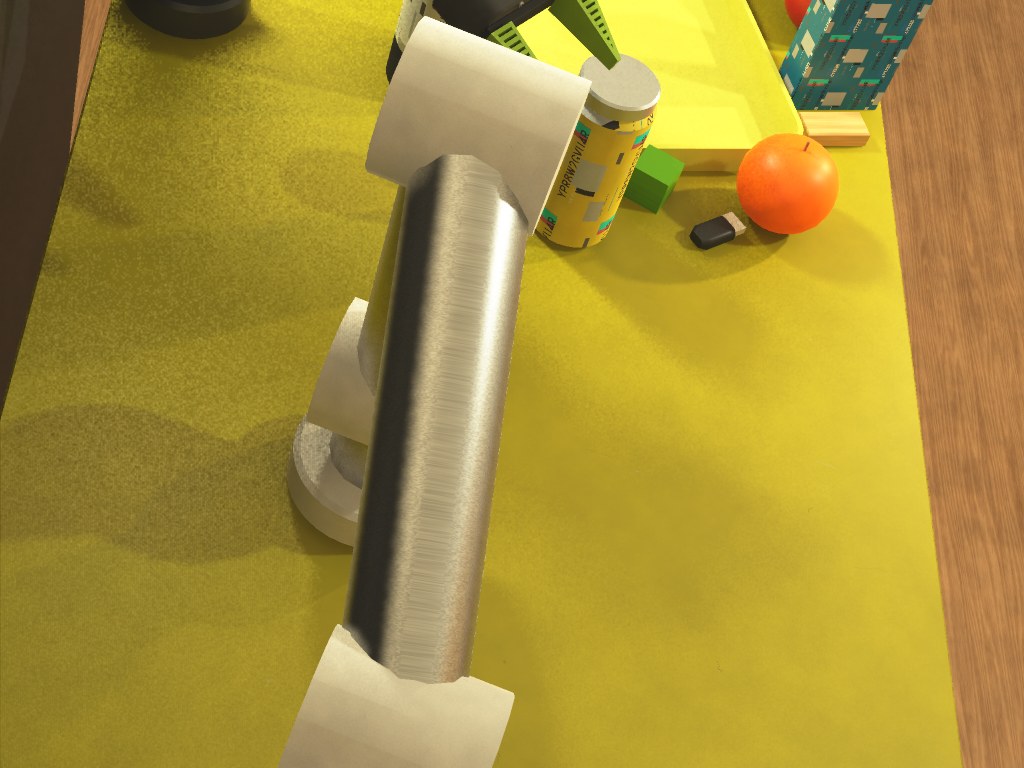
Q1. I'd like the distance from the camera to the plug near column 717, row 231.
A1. About 1.55 metres

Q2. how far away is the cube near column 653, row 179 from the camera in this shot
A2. About 1.54 metres

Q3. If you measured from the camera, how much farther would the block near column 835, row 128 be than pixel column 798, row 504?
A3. About 0.26 metres

